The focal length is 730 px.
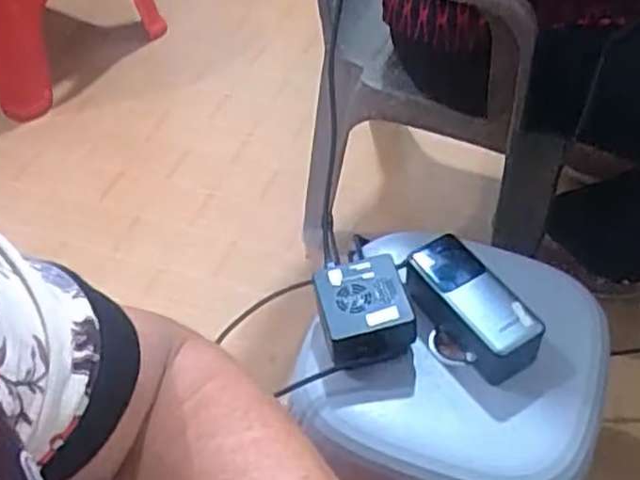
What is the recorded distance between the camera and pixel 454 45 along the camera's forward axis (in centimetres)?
85.1

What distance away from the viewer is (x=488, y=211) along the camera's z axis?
1.202 m

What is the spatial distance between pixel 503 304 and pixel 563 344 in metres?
0.064

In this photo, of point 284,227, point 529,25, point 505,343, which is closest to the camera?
point 505,343

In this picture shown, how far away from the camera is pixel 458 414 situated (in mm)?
604

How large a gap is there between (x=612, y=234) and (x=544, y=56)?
0.226 m

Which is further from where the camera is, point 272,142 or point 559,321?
point 272,142

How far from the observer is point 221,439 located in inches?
10.56

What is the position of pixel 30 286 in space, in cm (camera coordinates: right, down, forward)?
(-9.4, 1.5, 24.0)

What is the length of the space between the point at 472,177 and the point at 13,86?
32.31 inches

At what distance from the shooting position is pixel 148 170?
130.2cm

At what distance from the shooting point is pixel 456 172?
4.095 ft

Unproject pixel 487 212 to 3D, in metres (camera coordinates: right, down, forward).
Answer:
(0.276, -0.046, 1.203)

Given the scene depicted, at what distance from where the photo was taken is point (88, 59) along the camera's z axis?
4.998 ft

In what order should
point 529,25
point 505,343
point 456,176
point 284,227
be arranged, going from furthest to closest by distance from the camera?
point 456,176 > point 284,227 > point 529,25 > point 505,343

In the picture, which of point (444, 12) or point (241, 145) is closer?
point (444, 12)

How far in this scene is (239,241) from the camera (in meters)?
1.133

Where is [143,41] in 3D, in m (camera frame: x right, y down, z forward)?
(-0.364, -0.409, 1.516)

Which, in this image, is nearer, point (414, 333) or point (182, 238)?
point (414, 333)

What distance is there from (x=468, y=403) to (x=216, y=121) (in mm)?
909

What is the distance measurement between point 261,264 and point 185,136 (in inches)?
15.58

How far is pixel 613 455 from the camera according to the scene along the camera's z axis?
82.9 cm

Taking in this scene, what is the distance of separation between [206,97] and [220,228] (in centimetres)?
38.5
